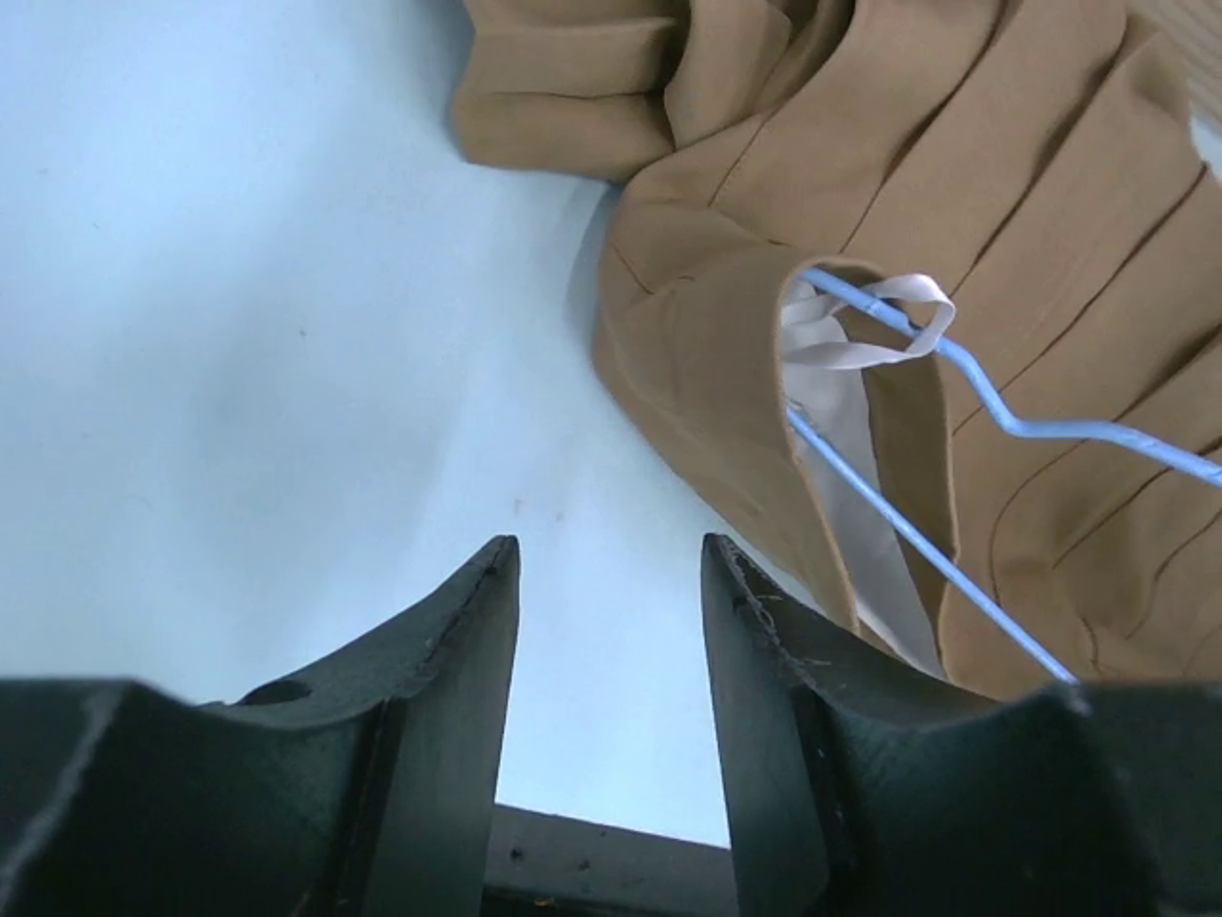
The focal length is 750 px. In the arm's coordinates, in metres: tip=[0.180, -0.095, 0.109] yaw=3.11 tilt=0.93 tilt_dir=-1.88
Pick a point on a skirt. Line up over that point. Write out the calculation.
Skirt: pixel (1032, 211)
Going straight down, the gripper lands at: (508, 520)
Gap right in the image ≈ 0.178 m
Gap up in the image ≈ 0.106 m
Image right, in the arm's axes = (cos(yaw), sin(yaw)) = (cos(3.11), sin(3.11)) = (-1.000, 0.032)
Image up, in the arm's axes = (-sin(yaw), cos(yaw)) = (-0.032, -1.000)
Move = gap right × image right + gap up × image up = 0.178 × (-1.000, 0.032) + 0.106 × (-0.032, -1.000) = (-0.181, -0.100) m
Target = tip + move = (0.180, -0.095) + (-0.181, -0.100) = (-0.001, -0.195) m
Distance to move = √((-0.181)² + (-0.100)²) = 0.207 m
Already lined up (within 0.02 m)? 0.207 ≥ 0.02, so no
